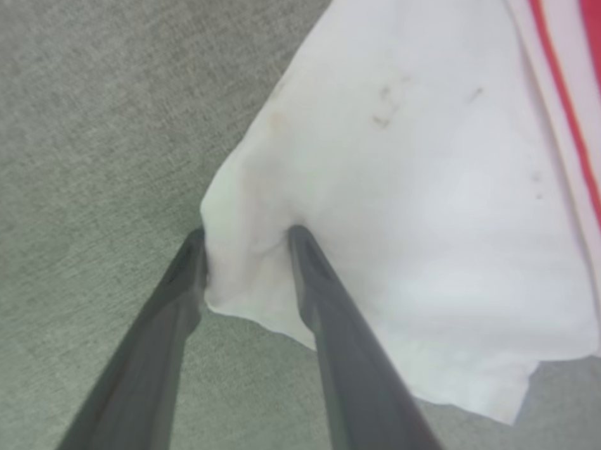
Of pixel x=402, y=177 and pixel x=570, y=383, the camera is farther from pixel x=570, y=383.
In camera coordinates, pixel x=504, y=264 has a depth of 10.7 cm.
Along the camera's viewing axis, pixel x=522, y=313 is 11.1 cm out.
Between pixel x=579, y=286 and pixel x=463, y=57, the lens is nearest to pixel x=463, y=57.
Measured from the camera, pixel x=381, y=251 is 10.1 cm away.
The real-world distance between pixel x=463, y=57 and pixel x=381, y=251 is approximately 5.8 cm.
